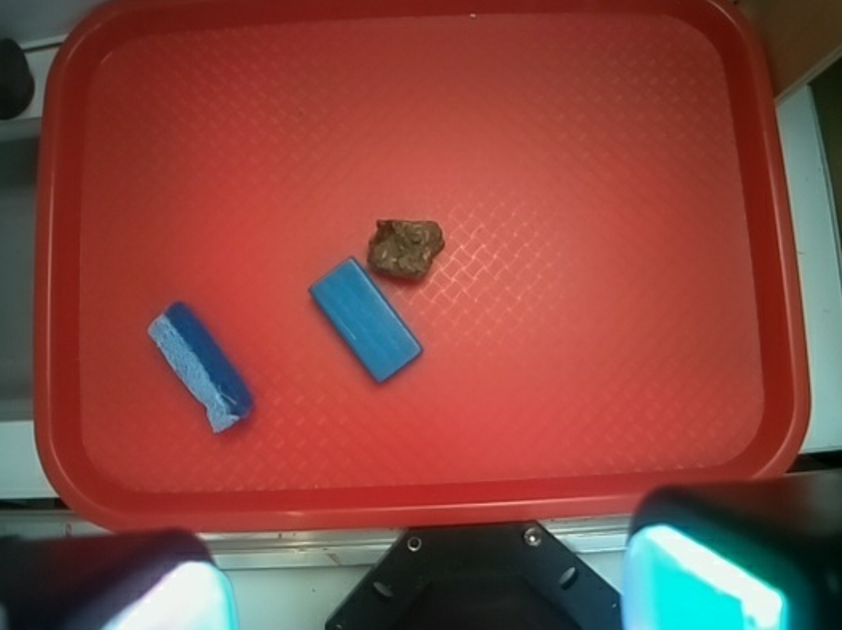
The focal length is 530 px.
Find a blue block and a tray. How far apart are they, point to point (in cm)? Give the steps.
Blue block: pixel (365, 320), depth ≈ 26.4 cm
Tray: pixel (618, 157), depth ≈ 28.5 cm
Gap in the image plane ≈ 16.3 cm
Depth gap = 28.5 − 26.4 = 2.1 cm
Distance = √(gap in the image plane² + depth gap²) = √(16.3² + 2.1²) = 16.4 cm
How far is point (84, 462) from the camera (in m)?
0.27
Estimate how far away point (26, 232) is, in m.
0.28
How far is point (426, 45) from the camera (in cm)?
28.9
